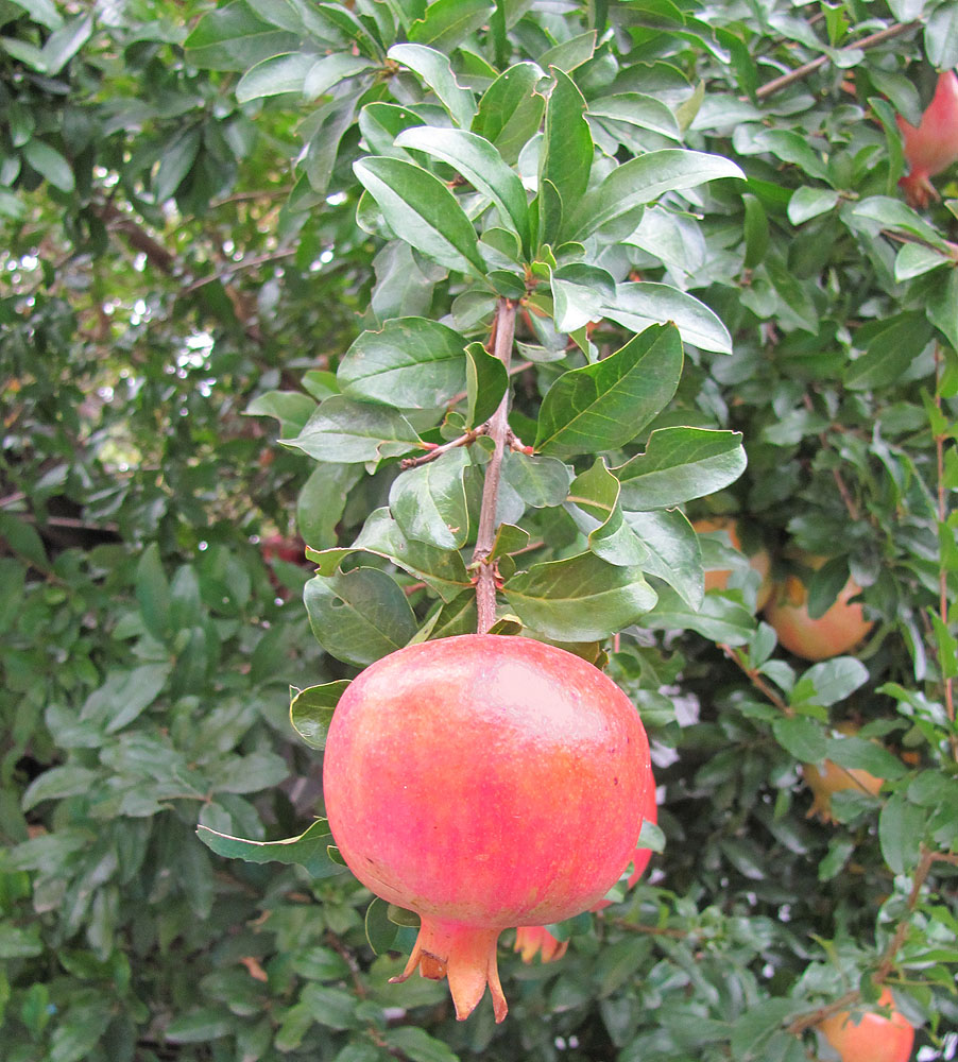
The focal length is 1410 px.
- foreground pick, the green leaf at (x=645, y=186) vs the ripe red pomegranate at (x=482, y=793): The ripe red pomegranate.
- lens-to-stem attachment to fruit at (x=492, y=474) distance: 40 centimetres.
- sensor-to-pomegranate calyx at (x=459, y=963) distance: 37 centimetres.
- depth reading for point (x=452, y=580): 40 centimetres.
